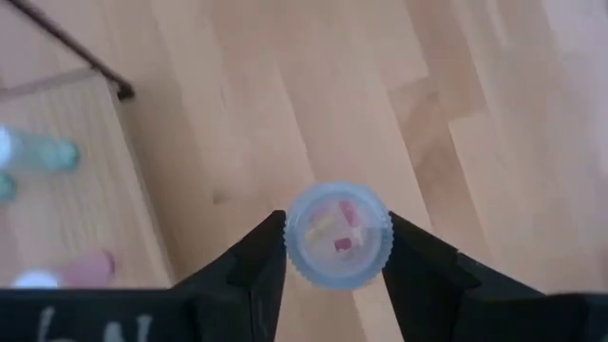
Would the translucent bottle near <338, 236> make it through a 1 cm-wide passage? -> No
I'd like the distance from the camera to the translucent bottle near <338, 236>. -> That's 9 cm.
